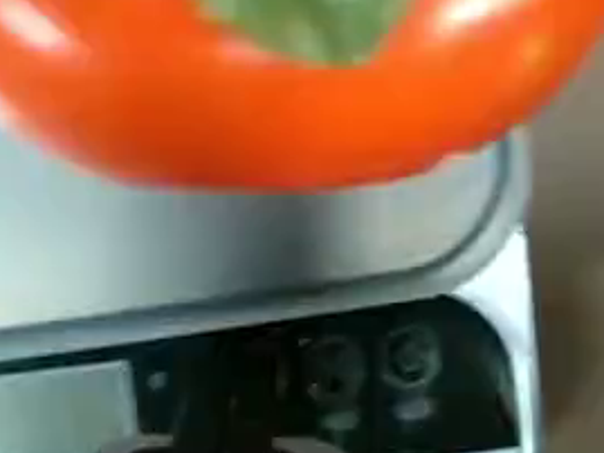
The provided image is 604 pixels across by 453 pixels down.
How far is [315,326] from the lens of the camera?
16.6cm

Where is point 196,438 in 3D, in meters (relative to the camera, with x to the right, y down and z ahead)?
(-0.015, 0.029, 0.126)

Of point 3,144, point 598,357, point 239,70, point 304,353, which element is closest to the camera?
point 239,70

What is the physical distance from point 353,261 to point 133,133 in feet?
0.234

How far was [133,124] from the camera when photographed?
83 mm

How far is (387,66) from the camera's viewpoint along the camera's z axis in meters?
0.080

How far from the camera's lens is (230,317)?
150mm

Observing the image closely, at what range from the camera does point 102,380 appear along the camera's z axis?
0.165m

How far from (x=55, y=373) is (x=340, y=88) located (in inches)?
4.14

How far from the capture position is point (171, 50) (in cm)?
7.8

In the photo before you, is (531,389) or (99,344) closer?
(99,344)

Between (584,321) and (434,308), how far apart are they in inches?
1.71

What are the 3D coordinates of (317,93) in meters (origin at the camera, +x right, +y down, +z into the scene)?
(0.001, -0.013, 0.081)

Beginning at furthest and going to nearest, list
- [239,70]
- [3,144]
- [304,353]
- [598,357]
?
[598,357] > [304,353] > [3,144] > [239,70]

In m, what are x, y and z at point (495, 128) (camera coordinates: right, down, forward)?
(0.020, -0.010, 0.091)

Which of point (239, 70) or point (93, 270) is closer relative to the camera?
point (239, 70)

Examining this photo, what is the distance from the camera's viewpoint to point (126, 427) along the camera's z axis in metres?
0.168

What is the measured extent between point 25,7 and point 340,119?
0.031 metres

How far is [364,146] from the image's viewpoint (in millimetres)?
87

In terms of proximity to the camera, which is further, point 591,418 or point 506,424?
point 591,418

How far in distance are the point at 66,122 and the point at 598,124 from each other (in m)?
0.133

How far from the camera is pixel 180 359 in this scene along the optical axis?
16.5 cm

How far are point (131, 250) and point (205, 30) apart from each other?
75mm
